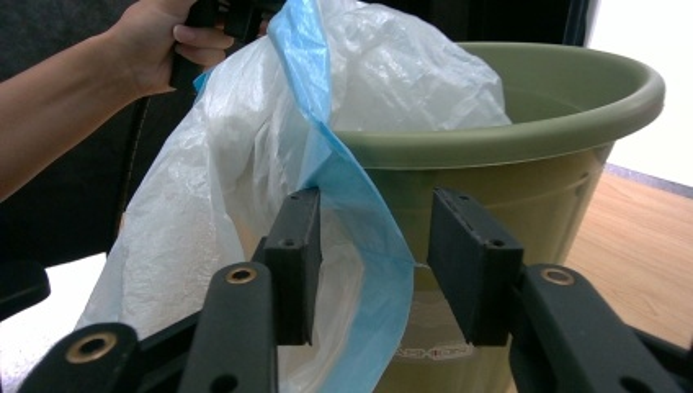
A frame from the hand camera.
Prompt: Which is further off, pixel (265,161) or pixel (528,367)?
Response: Pixel (265,161), I'd say.

Prompt: From this vantage point, how far off is pixel (510,256)?
Response: It's roughly 2.8 inches from the lens.

Prompt: Hey, which is nearer the camera, pixel (84,257) or pixel (455,153)?
Response: Looks like pixel (455,153).

Prompt: Estimate the distance between the camera and pixel (20,364).
Response: Estimated at 38.8 inches.

Prompt: What's the camera depth reading for pixel (82,113)?
Response: That's 11.1 inches.

Prompt: Between pixel (455,153) and pixel (528,367), what's the distance?
Response: Close to 2.6 inches.

